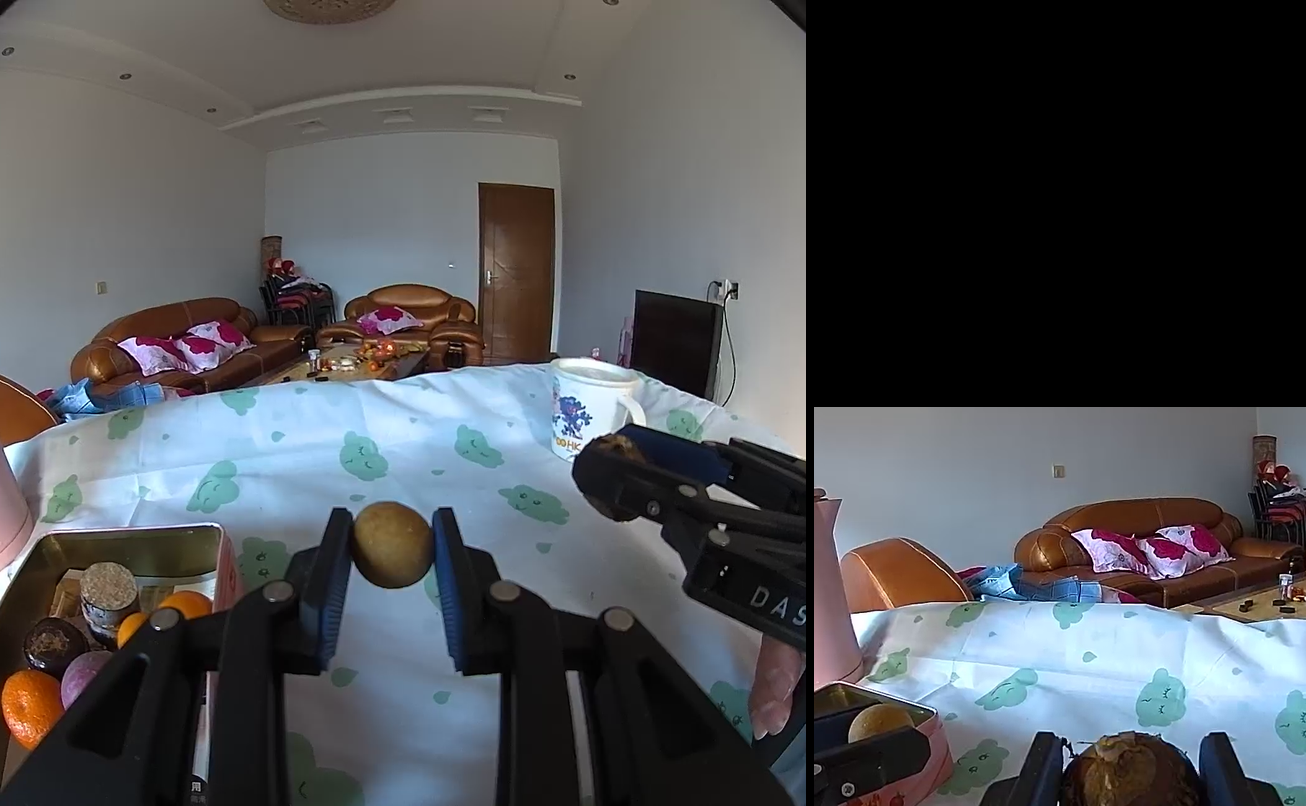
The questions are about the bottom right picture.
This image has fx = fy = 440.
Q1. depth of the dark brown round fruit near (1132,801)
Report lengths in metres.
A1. 0.097

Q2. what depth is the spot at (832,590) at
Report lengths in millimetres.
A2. 461

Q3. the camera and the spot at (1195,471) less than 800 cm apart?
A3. yes

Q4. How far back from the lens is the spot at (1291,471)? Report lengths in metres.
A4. 3.873

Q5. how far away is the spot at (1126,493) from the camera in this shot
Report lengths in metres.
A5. 3.355

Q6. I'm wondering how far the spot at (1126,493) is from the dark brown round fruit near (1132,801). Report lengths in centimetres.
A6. 342.7

